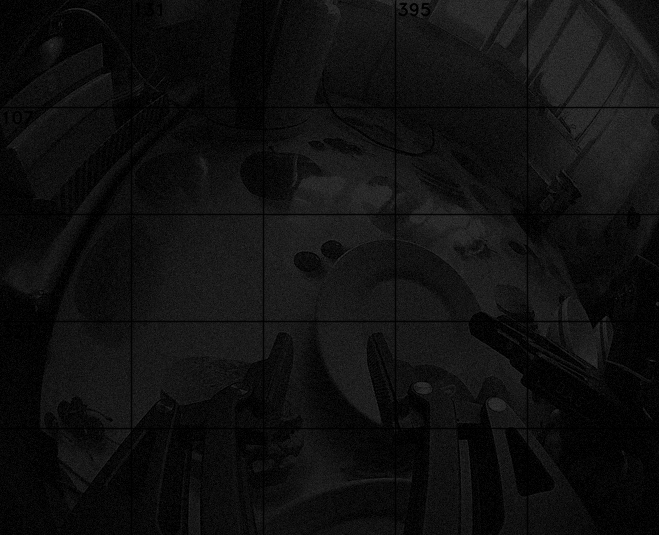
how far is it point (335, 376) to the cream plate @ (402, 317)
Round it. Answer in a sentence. The vector from point (335, 376) to the cream plate @ (402, 317) has a length of 7 centimeters.
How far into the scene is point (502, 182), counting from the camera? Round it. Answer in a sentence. The estimated depth of point (502, 182) from the camera is 44 centimeters.
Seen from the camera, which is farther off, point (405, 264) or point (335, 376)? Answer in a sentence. Given point (405, 264) and point (335, 376), the farther one from the lens is point (405, 264).
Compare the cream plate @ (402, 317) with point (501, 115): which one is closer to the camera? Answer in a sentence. Looking at the cream plate @ (402, 317) and point (501, 115), the camera sits closer to the cream plate @ (402, 317).
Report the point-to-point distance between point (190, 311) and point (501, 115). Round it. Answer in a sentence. The vector from point (190, 311) to point (501, 115) has a length of 67 centimeters.
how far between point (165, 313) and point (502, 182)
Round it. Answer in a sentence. A straight line from point (165, 313) to point (502, 182) would be 62 centimeters long.
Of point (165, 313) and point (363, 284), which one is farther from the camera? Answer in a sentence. Between point (363, 284) and point (165, 313), the one lying at greater depth is point (363, 284).
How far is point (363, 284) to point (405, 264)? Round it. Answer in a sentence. The 3D distance between point (363, 284) and point (405, 264) comes to 4 centimeters.
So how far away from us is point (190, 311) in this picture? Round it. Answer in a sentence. The depth of point (190, 311) is 15 centimeters.
